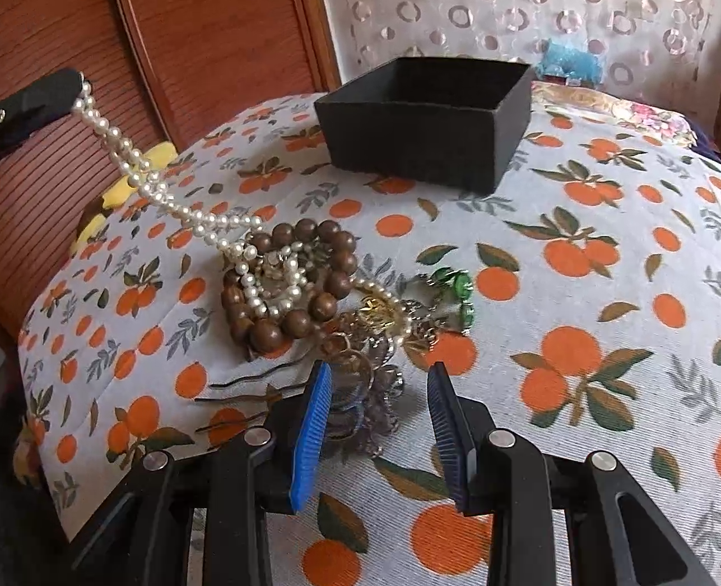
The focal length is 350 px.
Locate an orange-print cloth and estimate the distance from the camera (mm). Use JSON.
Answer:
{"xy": [633, 302], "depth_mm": 129}

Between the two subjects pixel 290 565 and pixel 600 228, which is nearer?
pixel 290 565

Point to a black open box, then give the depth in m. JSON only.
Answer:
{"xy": [426, 134], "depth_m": 0.188}

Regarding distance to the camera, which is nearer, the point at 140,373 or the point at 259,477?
the point at 259,477

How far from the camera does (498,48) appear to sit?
1500 millimetres

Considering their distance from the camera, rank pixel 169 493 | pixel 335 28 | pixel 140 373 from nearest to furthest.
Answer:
pixel 169 493 → pixel 140 373 → pixel 335 28

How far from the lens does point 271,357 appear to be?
0.515 feet

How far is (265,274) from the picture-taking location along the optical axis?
7.22 inches

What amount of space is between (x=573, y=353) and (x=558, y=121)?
0.238m

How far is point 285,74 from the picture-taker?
1.092m

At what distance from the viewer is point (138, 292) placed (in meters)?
0.218

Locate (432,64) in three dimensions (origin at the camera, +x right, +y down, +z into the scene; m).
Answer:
(0.062, -0.205, 0.255)

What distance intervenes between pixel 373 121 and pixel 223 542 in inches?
8.72

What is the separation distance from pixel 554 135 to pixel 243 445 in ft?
0.988

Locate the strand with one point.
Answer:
[157,190]

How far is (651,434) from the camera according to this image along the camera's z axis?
3.57 inches

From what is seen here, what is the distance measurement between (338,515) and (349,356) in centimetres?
6.3

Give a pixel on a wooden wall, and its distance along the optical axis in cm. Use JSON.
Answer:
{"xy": [185, 22], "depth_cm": 66.9}

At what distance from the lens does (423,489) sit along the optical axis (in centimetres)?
10.6

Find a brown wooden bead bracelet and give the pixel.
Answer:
(269, 327)

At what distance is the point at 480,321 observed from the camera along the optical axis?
0.475ft

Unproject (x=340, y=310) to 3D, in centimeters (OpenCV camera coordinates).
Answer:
(-1.0, 0.8, 16.7)
